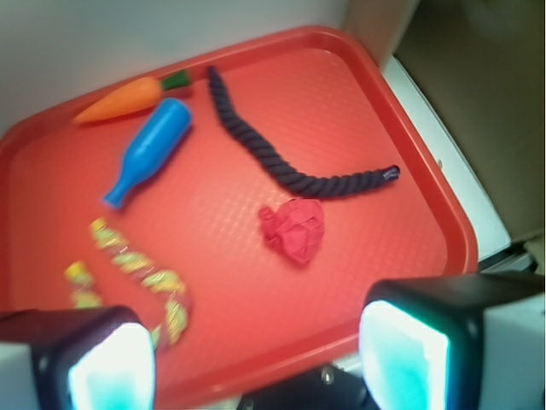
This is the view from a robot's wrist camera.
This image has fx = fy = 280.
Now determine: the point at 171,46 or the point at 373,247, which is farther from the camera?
the point at 171,46
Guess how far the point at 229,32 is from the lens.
11.3 inches
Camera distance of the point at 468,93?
9.3 inches
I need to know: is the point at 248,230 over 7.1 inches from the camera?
yes
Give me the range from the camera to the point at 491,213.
9.9 inches
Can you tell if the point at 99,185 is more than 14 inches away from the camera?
no
